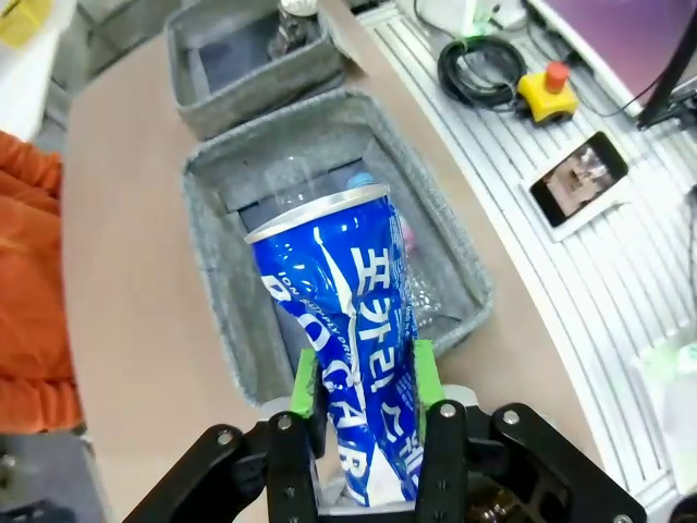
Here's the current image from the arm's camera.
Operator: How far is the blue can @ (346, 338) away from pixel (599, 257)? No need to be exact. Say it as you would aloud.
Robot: fifty-three centimetres
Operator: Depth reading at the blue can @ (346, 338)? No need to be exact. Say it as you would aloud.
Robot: twelve centimetres
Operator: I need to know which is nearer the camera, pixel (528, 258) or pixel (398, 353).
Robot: pixel (398, 353)
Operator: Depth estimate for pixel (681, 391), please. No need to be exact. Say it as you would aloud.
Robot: thirty-nine centimetres
